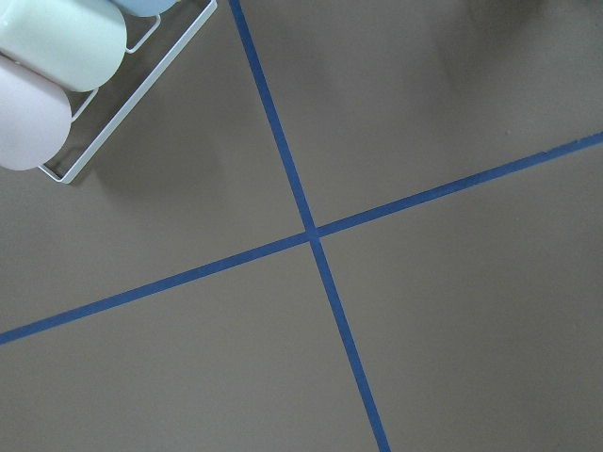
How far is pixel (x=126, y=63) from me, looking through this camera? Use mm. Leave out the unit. 414
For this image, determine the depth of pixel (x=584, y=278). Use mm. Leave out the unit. 409
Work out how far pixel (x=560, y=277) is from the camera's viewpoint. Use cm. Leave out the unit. 40.9
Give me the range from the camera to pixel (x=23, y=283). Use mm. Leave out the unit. 412
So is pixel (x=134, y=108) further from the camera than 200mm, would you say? yes
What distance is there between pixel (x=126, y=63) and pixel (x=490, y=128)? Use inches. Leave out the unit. 13.7
